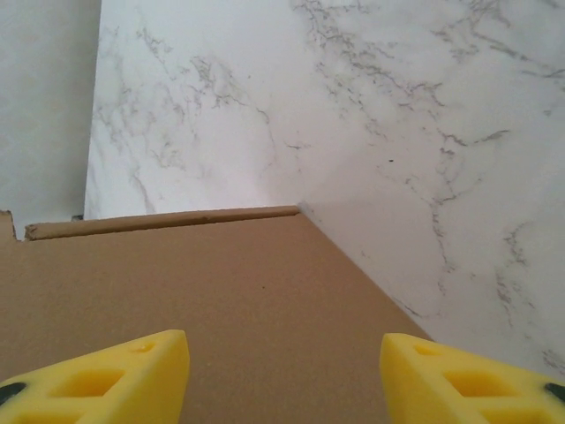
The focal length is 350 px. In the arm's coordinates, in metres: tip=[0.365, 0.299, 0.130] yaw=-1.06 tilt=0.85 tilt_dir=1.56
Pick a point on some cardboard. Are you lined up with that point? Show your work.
Cardboard: pixel (285, 322)
Spot straight below the gripper: (448, 279)
Error right in the image ≈ -0.037 m
Error up in the image ≈ -0.013 m
Image right, in the arm's axes = (cos(yaw), sin(yaw)) = (cos(-1.06), sin(-1.06)) = (0.489, -0.872)
Image up, in the arm's axes = (-sin(yaw), cos(yaw)) = (0.872, 0.489)
Move = error right × image right + error up × image up = -0.037 × (0.489, -0.872) + (-0.013) × (0.872, 0.489) = (-0.029, 0.026) m
New position = tip + move = (0.365, 0.299) + (-0.029, 0.026) = (0.336, 0.325) m
Length of the move = √((-0.029)² + 0.026²) = 0.039 m
Lined up (within 0.02 m)? 0.039 ≥ 0.02, so no
